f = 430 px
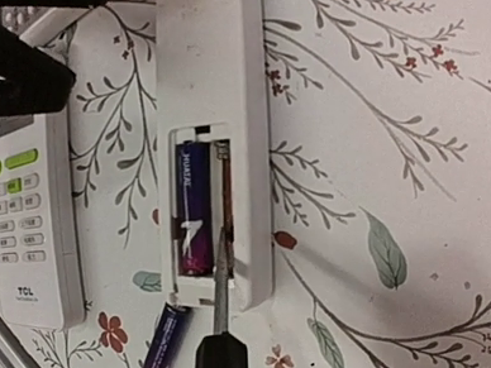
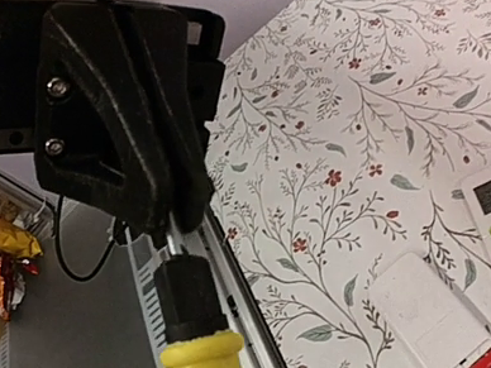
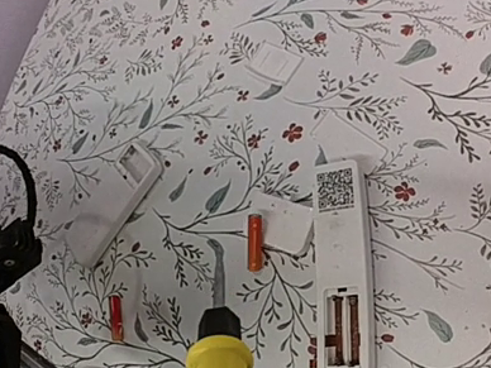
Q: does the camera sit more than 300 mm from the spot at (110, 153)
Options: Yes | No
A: Yes
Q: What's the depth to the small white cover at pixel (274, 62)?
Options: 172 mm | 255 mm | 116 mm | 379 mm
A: 379 mm
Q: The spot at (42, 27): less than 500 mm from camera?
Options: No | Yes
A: No
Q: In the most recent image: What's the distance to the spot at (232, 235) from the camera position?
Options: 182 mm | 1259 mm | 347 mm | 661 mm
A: 347 mm
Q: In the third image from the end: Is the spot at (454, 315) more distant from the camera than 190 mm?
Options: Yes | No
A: No
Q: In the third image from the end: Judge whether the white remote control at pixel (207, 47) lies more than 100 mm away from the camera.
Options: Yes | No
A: Yes
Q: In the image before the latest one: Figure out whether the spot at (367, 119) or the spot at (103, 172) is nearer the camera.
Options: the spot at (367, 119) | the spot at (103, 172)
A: the spot at (103, 172)
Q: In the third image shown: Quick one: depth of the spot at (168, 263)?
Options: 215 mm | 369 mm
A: 369 mm
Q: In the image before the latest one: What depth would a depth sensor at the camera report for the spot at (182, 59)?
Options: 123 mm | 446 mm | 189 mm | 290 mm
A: 123 mm
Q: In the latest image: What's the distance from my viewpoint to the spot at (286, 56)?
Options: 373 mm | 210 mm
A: 373 mm
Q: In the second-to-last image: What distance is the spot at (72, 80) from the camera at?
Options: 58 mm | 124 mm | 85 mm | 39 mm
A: 124 mm
